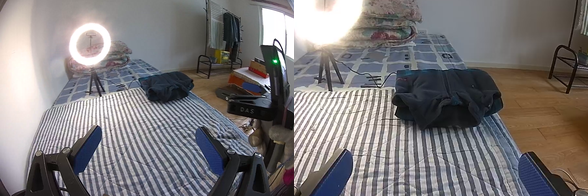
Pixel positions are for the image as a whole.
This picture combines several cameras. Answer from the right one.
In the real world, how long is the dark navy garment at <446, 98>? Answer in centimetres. 30.8 cm.
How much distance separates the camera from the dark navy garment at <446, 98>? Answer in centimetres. 54.7 cm.
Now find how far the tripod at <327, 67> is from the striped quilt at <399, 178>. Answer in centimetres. 51.3 cm.
